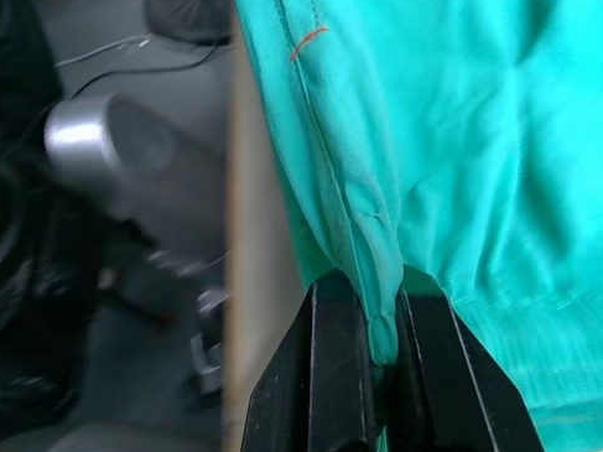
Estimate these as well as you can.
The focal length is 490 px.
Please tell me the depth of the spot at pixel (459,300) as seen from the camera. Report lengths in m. About 0.110m
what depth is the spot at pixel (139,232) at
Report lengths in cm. About 44.1cm
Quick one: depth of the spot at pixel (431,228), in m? About 0.114m
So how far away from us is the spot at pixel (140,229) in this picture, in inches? About 17.3in
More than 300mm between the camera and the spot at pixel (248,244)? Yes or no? No
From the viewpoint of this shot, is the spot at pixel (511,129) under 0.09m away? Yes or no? No
